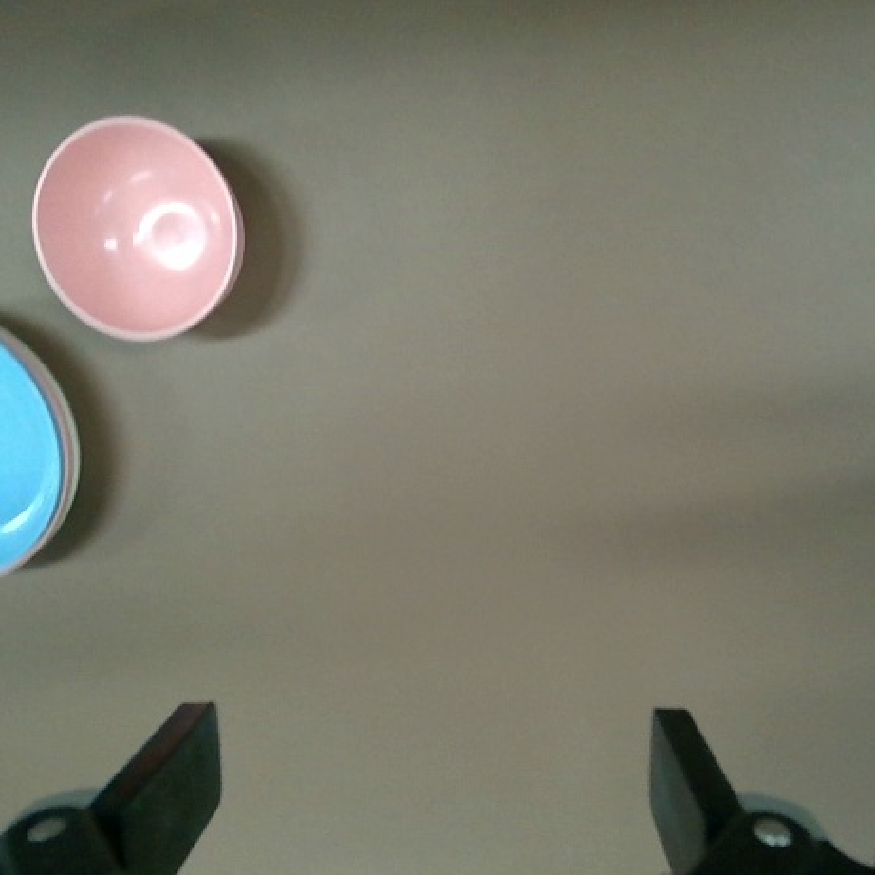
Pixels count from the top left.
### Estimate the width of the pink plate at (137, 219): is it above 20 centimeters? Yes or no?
no

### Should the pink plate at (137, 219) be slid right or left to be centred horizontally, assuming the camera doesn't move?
right

